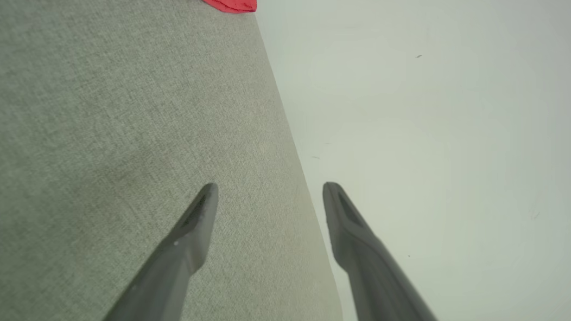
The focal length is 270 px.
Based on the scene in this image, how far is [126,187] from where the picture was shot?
0.13 meters

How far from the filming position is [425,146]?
0.62 m

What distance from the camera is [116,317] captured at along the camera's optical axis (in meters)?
0.05

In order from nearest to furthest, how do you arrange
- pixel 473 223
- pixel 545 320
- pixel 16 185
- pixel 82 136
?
pixel 16 185 → pixel 82 136 → pixel 473 223 → pixel 545 320

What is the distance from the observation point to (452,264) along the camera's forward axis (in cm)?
77.5

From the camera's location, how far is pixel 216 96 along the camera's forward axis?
8.75 inches

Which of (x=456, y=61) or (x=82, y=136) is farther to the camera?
(x=456, y=61)

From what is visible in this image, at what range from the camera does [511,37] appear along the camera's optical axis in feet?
1.67

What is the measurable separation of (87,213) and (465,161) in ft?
2.37

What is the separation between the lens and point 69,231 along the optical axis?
10.3cm

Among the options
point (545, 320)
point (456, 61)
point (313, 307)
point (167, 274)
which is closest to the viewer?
point (167, 274)

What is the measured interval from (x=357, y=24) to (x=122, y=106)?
50.6cm

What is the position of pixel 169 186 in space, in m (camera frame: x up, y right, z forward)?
(-0.016, -0.070, 0.156)

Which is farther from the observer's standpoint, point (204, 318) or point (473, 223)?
point (473, 223)

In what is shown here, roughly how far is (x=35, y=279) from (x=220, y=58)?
0.685 ft

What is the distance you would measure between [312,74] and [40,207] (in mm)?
547

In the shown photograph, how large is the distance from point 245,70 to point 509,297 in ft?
3.40

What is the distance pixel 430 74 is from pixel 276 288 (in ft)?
1.69

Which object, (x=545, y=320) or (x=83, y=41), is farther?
(x=545, y=320)

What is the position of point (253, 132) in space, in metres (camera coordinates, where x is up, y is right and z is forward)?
(0.030, -0.033, 0.283)

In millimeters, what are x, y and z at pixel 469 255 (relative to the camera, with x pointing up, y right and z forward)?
(-269, 524, 748)

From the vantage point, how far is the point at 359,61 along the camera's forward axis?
1.833 ft

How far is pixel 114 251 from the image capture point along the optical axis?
11.8 cm
